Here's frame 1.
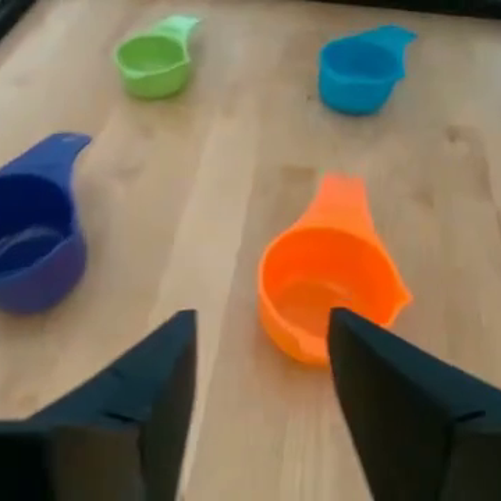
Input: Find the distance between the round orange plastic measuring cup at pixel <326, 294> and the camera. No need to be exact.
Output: It's about 30 centimeters away.
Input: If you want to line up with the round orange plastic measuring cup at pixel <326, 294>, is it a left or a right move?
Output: From what I can see, right.
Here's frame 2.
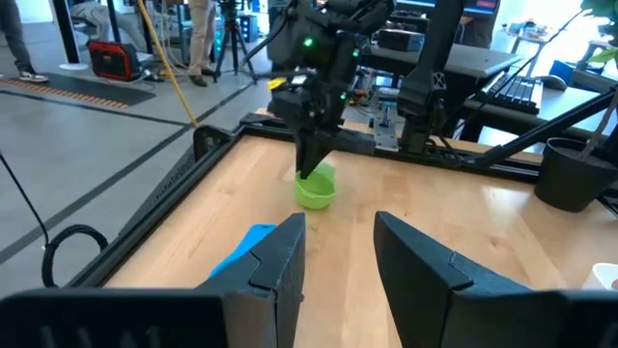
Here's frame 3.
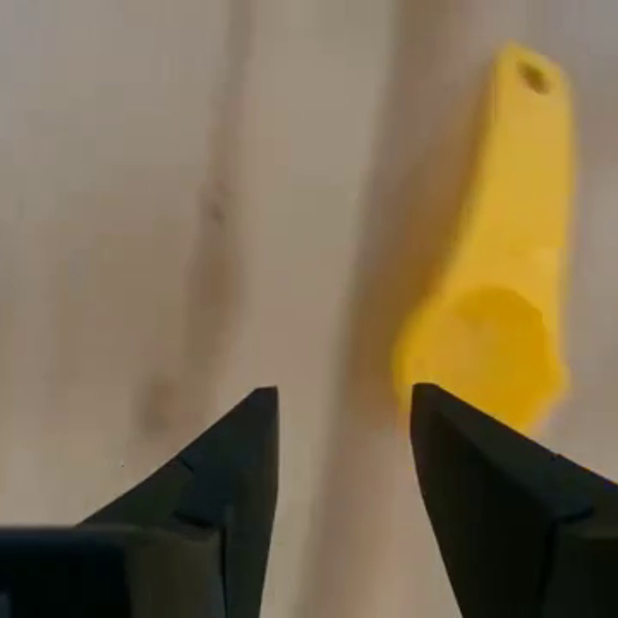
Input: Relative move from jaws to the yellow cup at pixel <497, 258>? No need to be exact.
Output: Should be 5 centimeters to the right, 1 centimeter up and 7 centimeters forward.
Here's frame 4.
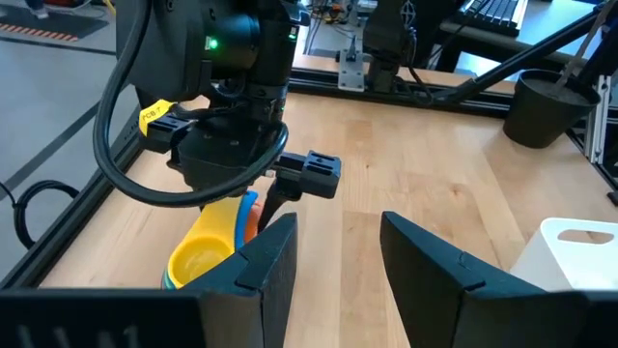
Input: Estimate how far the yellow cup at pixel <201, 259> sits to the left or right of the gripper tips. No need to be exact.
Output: Maybe 11 centimeters to the left.
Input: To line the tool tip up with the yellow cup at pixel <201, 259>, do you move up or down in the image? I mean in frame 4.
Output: The gripper should go down.
